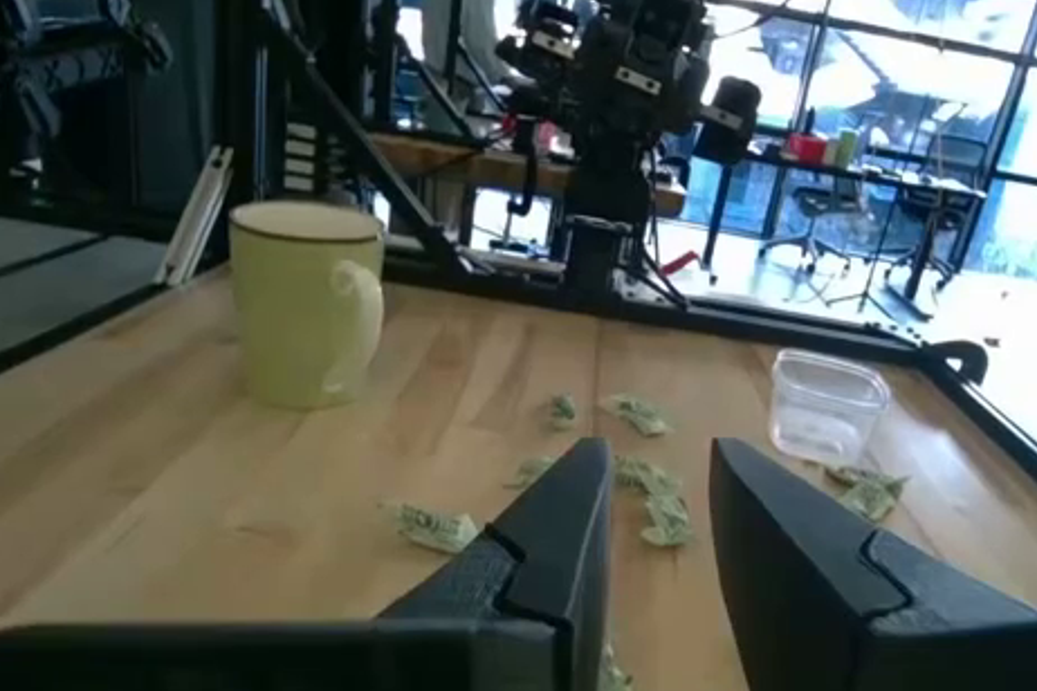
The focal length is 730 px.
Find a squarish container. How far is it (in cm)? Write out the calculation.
Position in the image: (831, 393)
Edges: (772, 394), (874, 423)
Apparent span = √((874 − 772)² + (423 − 394)²) = 106 px
True span ≈ 7.4 cm
Distance = focal length × true span / apparent span = 730 × 7.4 / 106 = 51.0 cm
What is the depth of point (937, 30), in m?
4.020
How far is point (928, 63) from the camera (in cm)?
406.4
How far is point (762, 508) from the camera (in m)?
0.084
